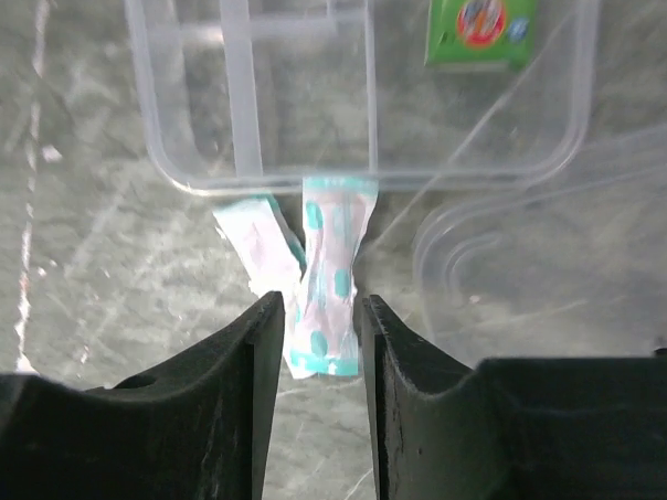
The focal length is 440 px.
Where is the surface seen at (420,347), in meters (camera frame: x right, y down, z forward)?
(0.019, 0.021, 0.094)

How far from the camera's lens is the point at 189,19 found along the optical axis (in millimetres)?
173

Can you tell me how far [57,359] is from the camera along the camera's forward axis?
231mm

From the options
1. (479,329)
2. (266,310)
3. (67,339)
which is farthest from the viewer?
(67,339)

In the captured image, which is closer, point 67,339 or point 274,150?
point 274,150

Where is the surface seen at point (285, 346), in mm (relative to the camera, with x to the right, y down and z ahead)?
(-22, 45, 203)

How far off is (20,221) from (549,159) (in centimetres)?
24.2

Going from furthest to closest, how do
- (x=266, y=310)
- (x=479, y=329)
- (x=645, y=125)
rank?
(x=479, y=329), (x=645, y=125), (x=266, y=310)

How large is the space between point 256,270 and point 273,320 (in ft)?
0.21

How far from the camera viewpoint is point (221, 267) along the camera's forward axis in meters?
0.20

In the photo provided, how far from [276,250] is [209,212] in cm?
3.5

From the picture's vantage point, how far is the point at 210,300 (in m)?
0.21

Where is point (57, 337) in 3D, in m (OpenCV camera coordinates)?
(-0.144, 0.046, 0.227)

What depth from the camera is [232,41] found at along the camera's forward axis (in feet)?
0.57

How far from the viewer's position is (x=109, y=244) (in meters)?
0.21

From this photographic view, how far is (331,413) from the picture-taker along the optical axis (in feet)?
0.71

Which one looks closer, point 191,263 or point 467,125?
point 467,125

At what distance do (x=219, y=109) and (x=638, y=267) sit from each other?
18.6 cm

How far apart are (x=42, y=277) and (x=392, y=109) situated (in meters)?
0.19

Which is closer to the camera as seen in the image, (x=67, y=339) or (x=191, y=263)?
(x=191, y=263)

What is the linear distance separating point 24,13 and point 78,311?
0.14 m

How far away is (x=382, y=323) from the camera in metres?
0.11

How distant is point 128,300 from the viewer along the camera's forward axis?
0.21 meters
